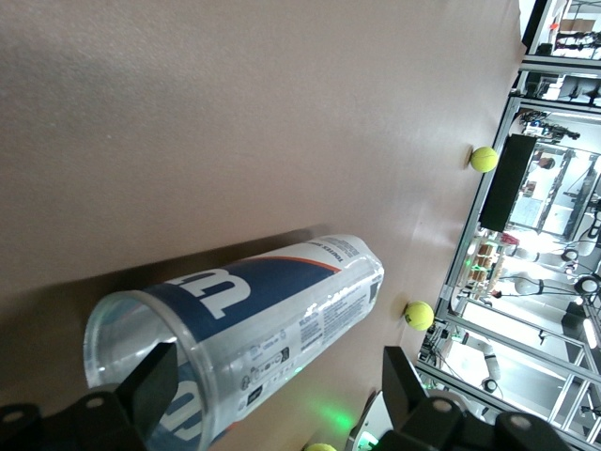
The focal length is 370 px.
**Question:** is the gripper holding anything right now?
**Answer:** nothing that i can see

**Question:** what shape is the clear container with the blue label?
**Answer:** a cylinder

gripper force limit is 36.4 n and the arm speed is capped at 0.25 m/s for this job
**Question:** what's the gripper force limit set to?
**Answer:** 36.4 n

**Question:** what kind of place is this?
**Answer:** it looks like a robotics lab or workshop, with robot arms and metal frames in the background.

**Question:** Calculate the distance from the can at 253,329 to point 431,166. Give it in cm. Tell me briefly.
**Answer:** Measured point to point, the can at 253,329 and point 431,166 are 55.1 cm apart.

